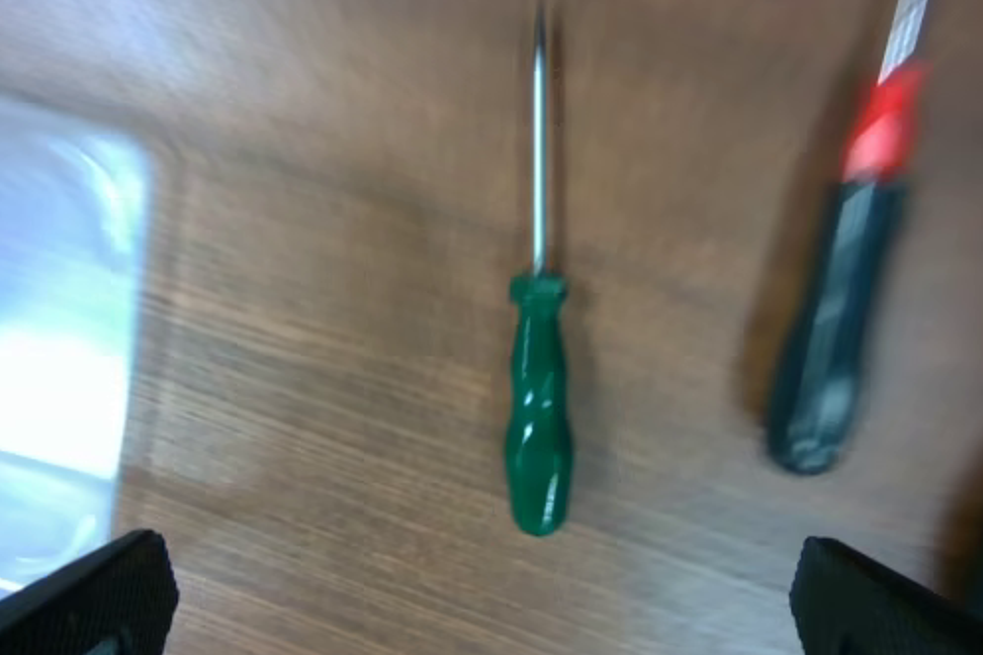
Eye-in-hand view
Input: how far do the fingers have to go forward to get to the green screwdriver
[cm]
Output: ~7.0 centimeters
Input: The gripper needs to line up with the green screwdriver; what side-to-side move does that take (cm)?
Output: right: 1.4 centimeters
